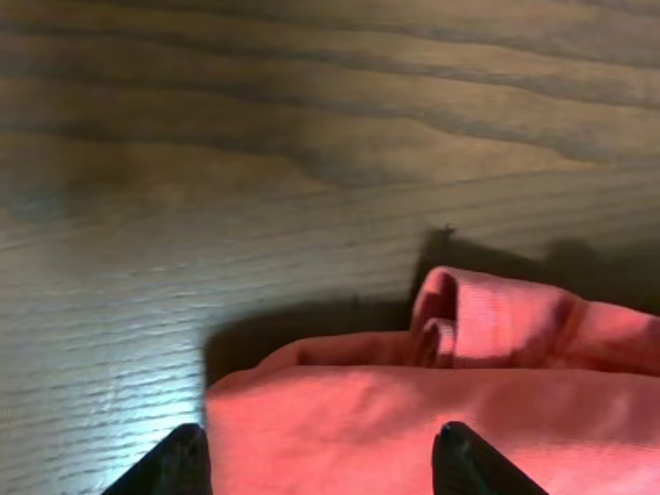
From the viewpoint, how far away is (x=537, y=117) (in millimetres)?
184

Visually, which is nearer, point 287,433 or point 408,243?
point 287,433

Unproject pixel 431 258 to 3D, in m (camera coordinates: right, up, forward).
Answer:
(0.034, -0.004, 0.178)

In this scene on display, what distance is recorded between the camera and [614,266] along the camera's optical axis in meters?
0.20

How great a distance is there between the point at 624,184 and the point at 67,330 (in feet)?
0.64

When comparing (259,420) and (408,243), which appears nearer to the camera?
(259,420)

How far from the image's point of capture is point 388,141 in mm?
168

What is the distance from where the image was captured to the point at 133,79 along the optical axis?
0.473 ft

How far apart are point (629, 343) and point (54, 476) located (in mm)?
184

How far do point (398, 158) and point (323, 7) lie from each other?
5.0cm

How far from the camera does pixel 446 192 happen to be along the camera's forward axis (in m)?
0.18

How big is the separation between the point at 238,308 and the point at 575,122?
0.13 meters

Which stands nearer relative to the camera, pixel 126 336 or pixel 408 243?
pixel 126 336

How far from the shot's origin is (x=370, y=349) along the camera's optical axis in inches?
6.42

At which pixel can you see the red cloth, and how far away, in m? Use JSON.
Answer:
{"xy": [533, 443], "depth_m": 0.144}

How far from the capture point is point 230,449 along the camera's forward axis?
14.2 cm

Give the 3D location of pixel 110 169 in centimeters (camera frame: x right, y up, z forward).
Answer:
(-6.0, 2.1, 14.5)

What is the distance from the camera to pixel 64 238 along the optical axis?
0.469ft
